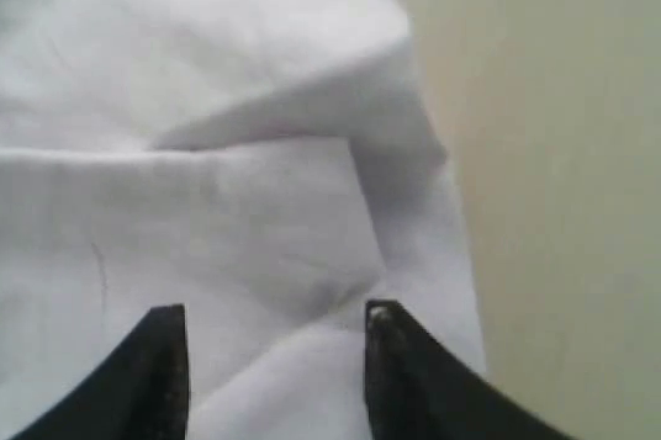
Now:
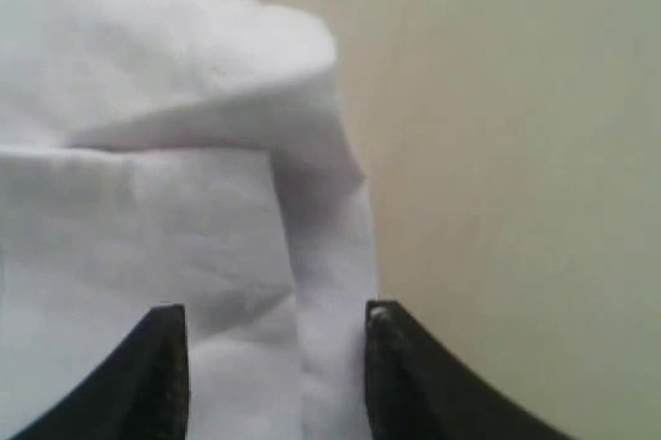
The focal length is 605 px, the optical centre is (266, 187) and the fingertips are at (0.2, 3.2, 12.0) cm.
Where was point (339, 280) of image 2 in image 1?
[430, 262]
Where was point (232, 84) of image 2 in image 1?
[305, 71]
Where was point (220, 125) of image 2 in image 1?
[298, 114]
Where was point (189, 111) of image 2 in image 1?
[266, 103]
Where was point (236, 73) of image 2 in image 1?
[307, 60]
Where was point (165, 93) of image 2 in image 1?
[241, 86]
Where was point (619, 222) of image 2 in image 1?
out of view
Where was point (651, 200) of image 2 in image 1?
out of view
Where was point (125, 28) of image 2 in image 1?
[194, 27]
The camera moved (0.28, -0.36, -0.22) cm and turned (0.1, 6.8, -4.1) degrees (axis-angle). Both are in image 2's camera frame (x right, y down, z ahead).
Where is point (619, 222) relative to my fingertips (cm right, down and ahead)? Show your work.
Match in image 1: out of view, so can't triangulate
Estimated depth ≈ 11.7 cm
Right of the camera = (x - centre x) · depth / focal length = (619 - 266) · 11.7 / 605 = 6.8 cm
Down from the camera = (y - centre y) · depth / focal length = (222 - 187) · 11.7 / 605 = 0.7 cm
From the fingertips = (right, down, depth) - fingertips = (6.8, 0.7, 11.7) - (0.2, 3.2, 12.0) = (6.6, -2.5, -0.3) cm
Would the fingertips close on that exact spot? no
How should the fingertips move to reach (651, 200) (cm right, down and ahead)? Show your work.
Match in image 1: out of view, so can't triangulate
Estimated depth ≈ 11.4 cm
Right of the camera = (x - centre x) · depth / focal length = (651 - 266) · 11.4 / 605 = 7.3 cm
Down from the camera = (y - centre y) · depth / focal length = (200 - 187) · 11.4 / 605 = 0.2 cm
From the fingertips = (right, down, depth) - fingertips = (7.3, 0.2, 11.4) - (0.2, 3.2, 12.0) = (7.1, -3.0, -0.6) cm
Would the fingertips close on that exact spot? no
